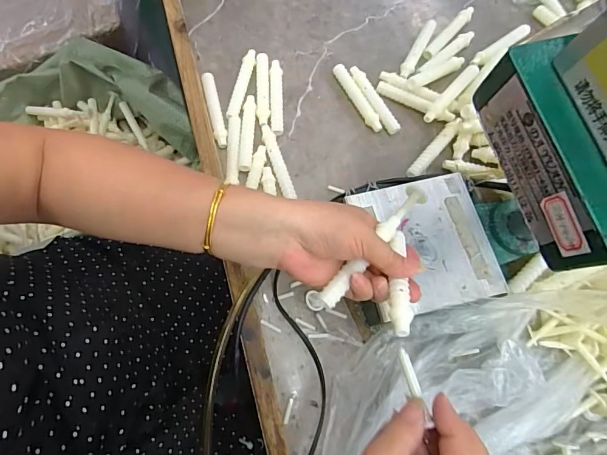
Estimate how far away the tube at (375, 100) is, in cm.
47.2
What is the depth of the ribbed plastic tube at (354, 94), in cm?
47.6
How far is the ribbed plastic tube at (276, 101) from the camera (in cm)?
47.5
